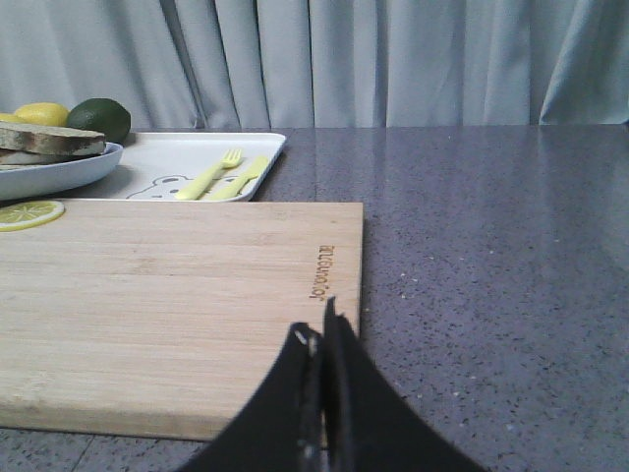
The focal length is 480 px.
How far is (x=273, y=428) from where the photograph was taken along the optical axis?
71 millimetres

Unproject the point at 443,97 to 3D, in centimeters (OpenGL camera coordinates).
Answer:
(19.8, 19.0, -72.8)

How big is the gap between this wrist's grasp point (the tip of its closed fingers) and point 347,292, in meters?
0.165

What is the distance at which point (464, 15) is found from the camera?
26.76 inches

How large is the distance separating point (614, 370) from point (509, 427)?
0.237ft

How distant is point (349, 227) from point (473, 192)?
174mm

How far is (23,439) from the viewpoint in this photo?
212 millimetres

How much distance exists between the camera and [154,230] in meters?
0.371

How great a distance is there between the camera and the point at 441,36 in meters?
0.689

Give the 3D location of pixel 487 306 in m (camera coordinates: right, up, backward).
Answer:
(0.106, -0.049, -0.293)

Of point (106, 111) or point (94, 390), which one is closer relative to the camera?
point (94, 390)

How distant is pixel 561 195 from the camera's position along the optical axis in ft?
1.512

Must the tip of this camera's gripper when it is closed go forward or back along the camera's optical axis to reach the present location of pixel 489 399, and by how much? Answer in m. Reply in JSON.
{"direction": "forward", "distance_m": 0.108}

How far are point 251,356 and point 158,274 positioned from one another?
10.7 cm

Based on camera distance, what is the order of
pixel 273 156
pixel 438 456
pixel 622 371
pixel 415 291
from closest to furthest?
pixel 438 456 → pixel 622 371 → pixel 415 291 → pixel 273 156

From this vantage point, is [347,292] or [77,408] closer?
[77,408]

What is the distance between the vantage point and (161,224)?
381mm

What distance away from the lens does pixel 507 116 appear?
28.35 inches

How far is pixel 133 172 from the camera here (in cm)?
56.0

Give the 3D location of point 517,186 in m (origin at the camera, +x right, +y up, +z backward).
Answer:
(0.206, 0.038, -0.488)

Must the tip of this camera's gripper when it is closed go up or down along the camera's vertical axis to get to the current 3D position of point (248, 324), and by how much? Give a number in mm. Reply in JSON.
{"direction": "down", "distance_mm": 21}

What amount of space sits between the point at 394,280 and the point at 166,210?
20.3cm

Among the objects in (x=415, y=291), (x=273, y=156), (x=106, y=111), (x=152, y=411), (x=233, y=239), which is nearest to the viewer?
(x=152, y=411)

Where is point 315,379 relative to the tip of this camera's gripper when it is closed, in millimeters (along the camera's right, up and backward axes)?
(-2, 4, 29)

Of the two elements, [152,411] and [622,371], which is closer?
[152,411]

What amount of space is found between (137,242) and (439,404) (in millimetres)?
238

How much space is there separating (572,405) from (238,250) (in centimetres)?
21.4
